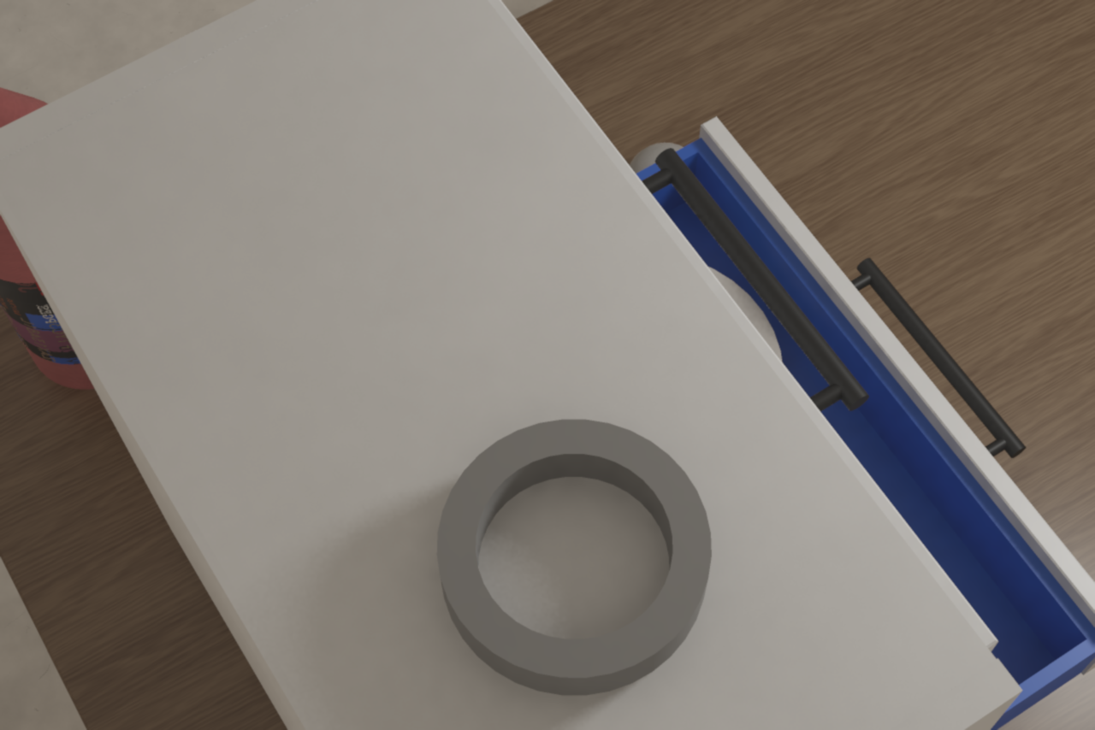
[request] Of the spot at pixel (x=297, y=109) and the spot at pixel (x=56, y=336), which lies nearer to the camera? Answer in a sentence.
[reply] Between the spot at pixel (x=56, y=336) and the spot at pixel (x=297, y=109), the nearer to the camera turns out to be the spot at pixel (x=297, y=109).
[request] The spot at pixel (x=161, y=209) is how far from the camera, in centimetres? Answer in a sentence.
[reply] Looking through the camera, the spot at pixel (x=161, y=209) is about 79.3cm away.
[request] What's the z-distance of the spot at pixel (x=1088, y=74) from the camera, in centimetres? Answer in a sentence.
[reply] The distance from the camera to the spot at pixel (x=1088, y=74) is 137.7cm.
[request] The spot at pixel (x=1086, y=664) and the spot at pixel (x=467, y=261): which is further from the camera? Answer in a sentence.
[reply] Between the spot at pixel (x=1086, y=664) and the spot at pixel (x=467, y=261), the greater distance from the camera belongs to the spot at pixel (x=1086, y=664).
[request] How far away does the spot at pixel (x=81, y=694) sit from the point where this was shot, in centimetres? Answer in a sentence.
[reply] Along the camera's viewing axis, the spot at pixel (x=81, y=694) is 117.0cm out.
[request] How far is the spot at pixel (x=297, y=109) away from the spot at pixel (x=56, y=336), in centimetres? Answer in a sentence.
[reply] The distance of the spot at pixel (x=297, y=109) from the spot at pixel (x=56, y=336) is about 44.2cm.
